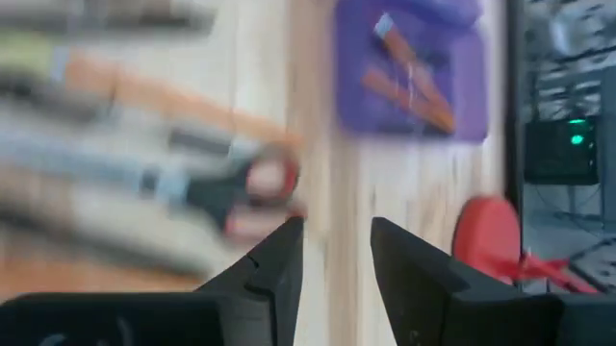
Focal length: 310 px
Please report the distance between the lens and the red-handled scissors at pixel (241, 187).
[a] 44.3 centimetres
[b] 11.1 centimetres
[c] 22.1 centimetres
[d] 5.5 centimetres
[c] 22.1 centimetres
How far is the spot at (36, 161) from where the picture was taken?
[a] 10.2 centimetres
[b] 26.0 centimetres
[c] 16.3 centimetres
[c] 16.3 centimetres
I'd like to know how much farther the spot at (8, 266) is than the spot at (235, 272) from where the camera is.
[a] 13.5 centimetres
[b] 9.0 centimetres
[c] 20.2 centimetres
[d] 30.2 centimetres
[b] 9.0 centimetres
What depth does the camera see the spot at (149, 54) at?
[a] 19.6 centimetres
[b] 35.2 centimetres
[a] 19.6 centimetres
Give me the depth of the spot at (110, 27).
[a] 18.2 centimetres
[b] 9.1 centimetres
[a] 18.2 centimetres
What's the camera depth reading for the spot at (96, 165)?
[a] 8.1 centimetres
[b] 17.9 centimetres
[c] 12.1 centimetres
[b] 17.9 centimetres
